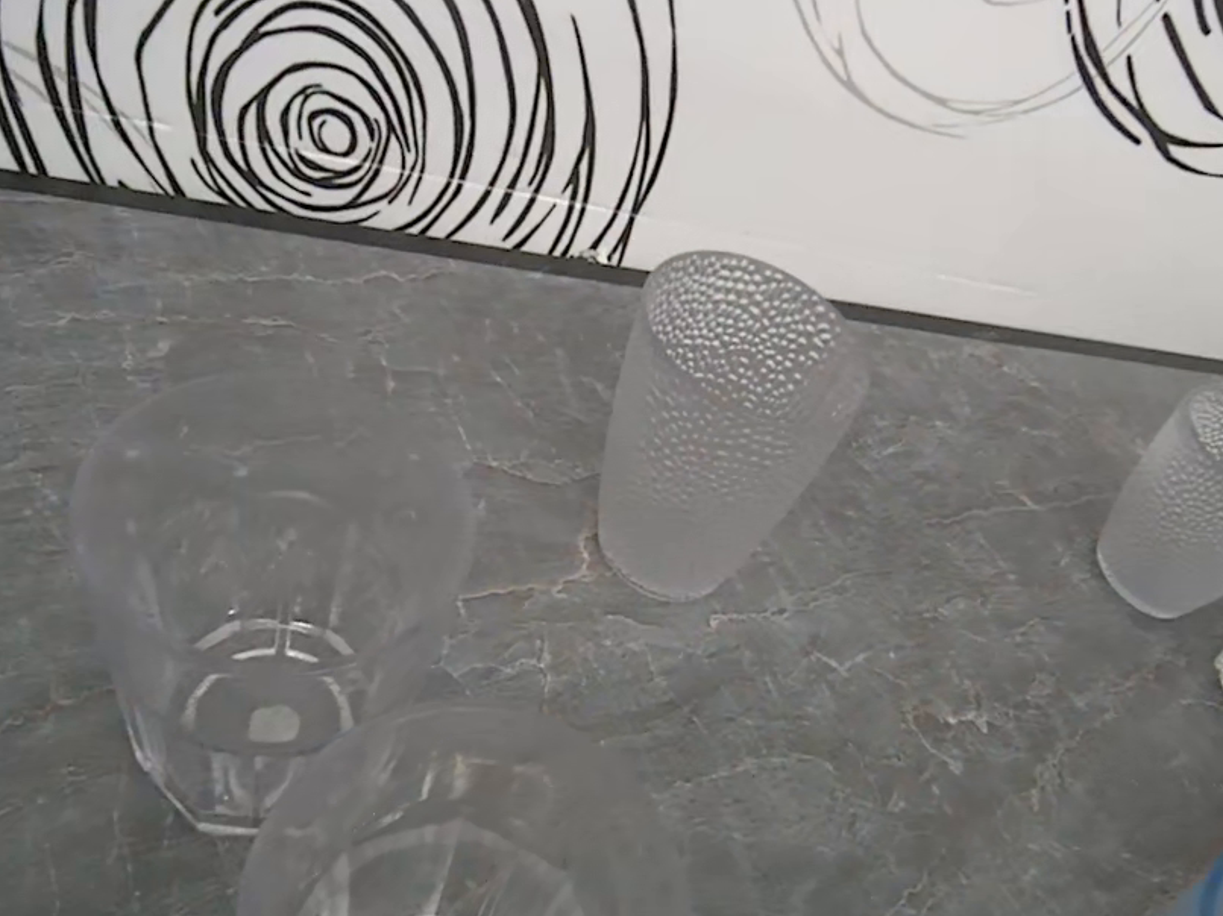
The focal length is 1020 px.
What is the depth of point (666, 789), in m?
0.325
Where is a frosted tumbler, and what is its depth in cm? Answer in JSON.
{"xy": [723, 483], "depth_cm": 31.7}
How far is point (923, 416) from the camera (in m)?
0.500
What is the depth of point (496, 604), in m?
0.346
